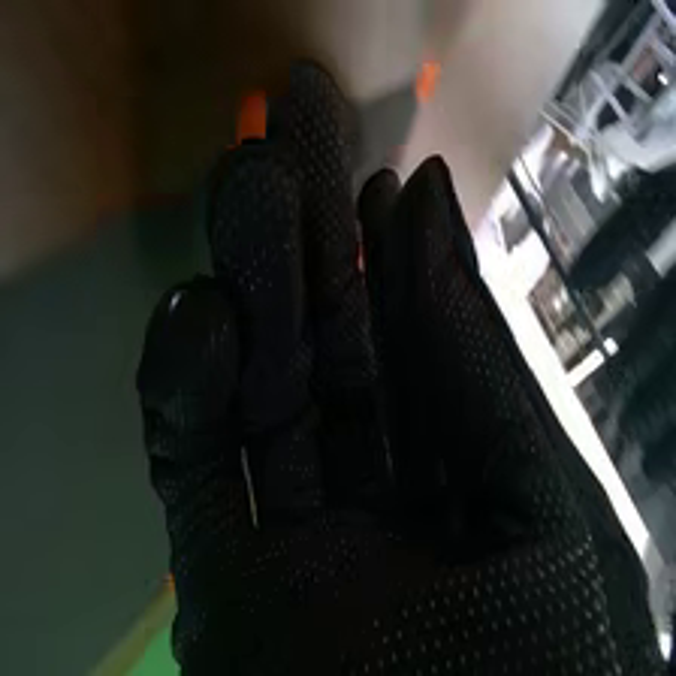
Measure how far the surface at (28, 221) and the surface at (336, 58) are from each other.
a: 0.094 meters b: 0.032 meters c: 0.055 meters
a
Measure how far the surface at (70, 143) and the surface at (28, 517) are from each other.
a: 0.109 meters b: 0.075 meters
a
Measure how far the surface at (200, 155) and the surface at (61, 185) are from each other.
a: 0.020 meters b: 0.035 meters
b
What depth would a depth sensor at the camera report for the surface at (200, 155)?
a: 0.055 meters b: 0.104 meters
b
In terms of depth, which comes first from the camera: the surface at (28, 221) or the surface at (28, 517)?
a: the surface at (28, 221) b: the surface at (28, 517)
a
How far into the scene is the surface at (61, 185), counting from the camera?
a: 0.042 meters b: 0.083 meters
b
